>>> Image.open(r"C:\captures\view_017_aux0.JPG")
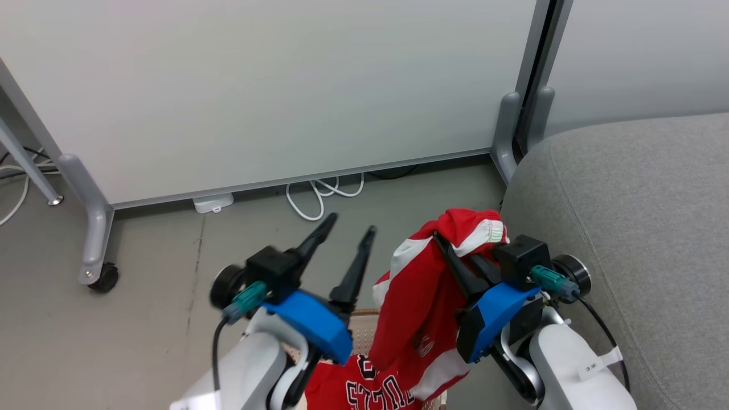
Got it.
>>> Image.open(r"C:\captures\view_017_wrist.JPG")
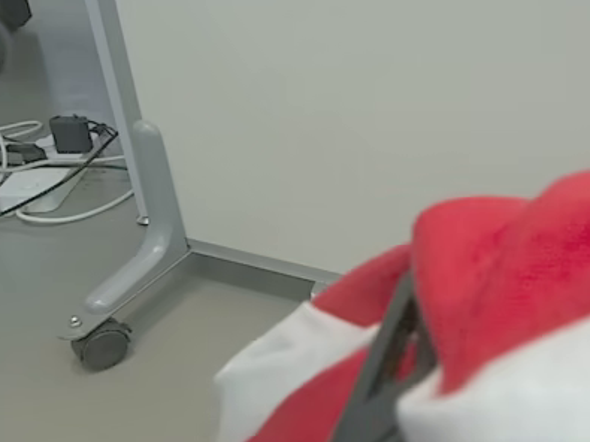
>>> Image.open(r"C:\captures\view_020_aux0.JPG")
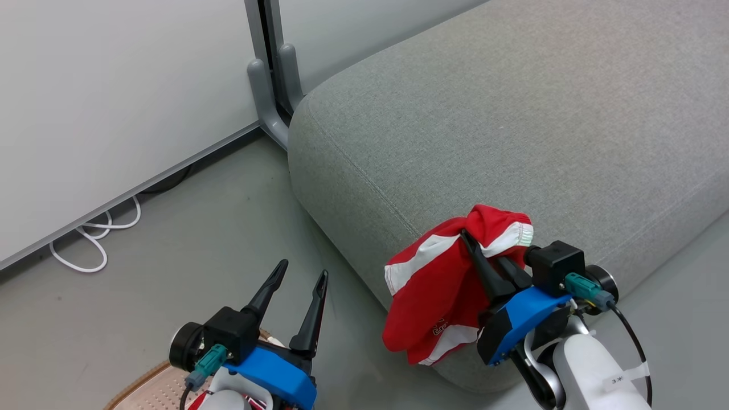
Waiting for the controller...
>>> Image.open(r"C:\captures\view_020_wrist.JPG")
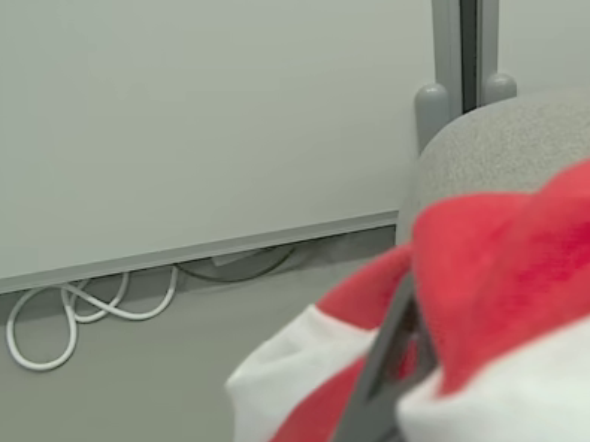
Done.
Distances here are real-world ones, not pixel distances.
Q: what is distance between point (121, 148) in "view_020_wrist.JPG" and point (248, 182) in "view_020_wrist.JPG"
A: 13.7 cm
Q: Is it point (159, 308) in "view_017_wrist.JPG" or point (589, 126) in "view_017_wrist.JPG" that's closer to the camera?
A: Point (589, 126) in "view_017_wrist.JPG"
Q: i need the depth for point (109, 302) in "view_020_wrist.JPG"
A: 98.1 cm
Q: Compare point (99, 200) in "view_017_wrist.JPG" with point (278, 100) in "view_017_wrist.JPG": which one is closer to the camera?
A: Point (278, 100) in "view_017_wrist.JPG"
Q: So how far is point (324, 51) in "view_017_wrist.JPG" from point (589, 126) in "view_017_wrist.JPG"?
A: 28.1 cm
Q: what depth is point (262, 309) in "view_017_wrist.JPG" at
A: 100.3 cm
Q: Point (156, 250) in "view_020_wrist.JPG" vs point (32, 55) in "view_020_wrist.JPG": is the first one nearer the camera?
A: No
